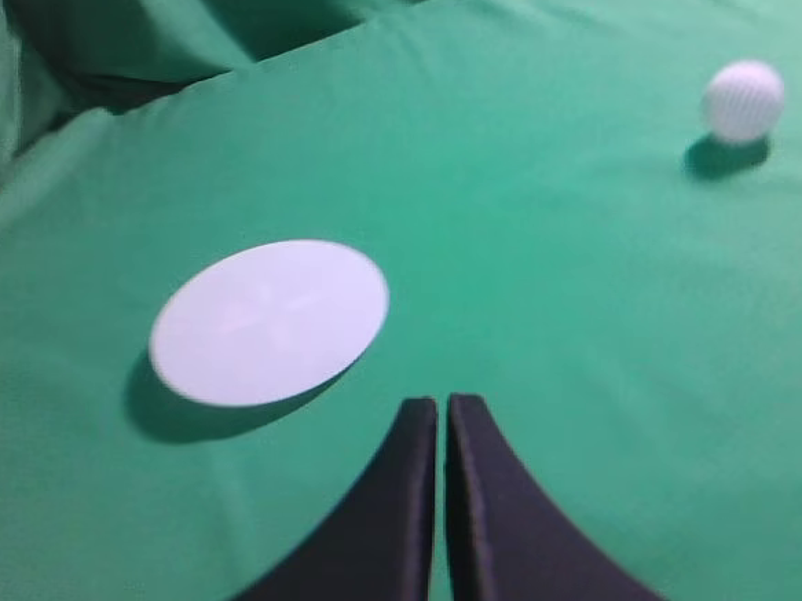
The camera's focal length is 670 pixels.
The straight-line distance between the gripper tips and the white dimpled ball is 10.8 inches.
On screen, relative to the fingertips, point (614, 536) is lower.
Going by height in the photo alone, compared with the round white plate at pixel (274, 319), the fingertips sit lower.
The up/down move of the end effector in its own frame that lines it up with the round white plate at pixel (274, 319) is 2.8 inches down.
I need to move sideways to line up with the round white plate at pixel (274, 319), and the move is 3.2 inches left.
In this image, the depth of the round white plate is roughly 13.3 inches.
